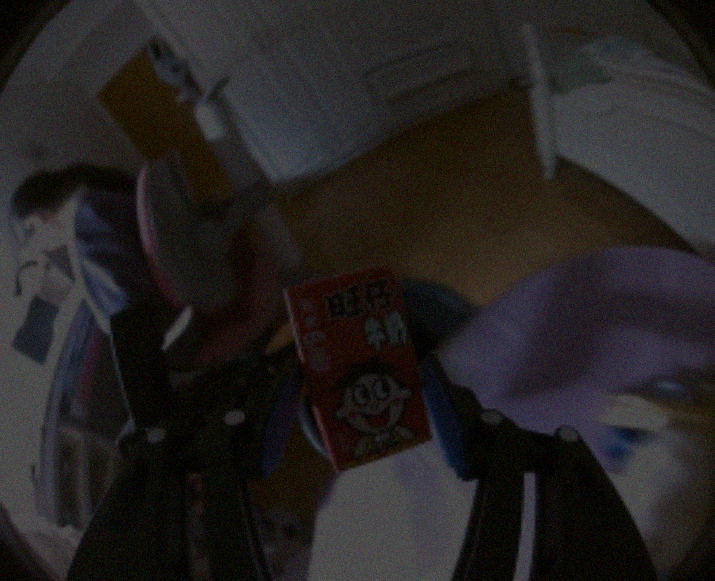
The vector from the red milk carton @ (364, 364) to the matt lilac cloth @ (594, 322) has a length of 21 centimetres.
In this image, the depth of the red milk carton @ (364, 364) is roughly 12 centimetres.
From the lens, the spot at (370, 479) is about 19 centimetres away.
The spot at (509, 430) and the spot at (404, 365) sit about 6 centimetres from each other.
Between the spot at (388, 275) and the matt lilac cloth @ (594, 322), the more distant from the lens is the matt lilac cloth @ (594, 322).
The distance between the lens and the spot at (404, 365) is 12 centimetres.
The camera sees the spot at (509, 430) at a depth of 7 centimetres.
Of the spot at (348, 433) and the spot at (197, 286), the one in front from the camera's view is the spot at (348, 433).
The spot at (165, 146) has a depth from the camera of 190 centimetres.
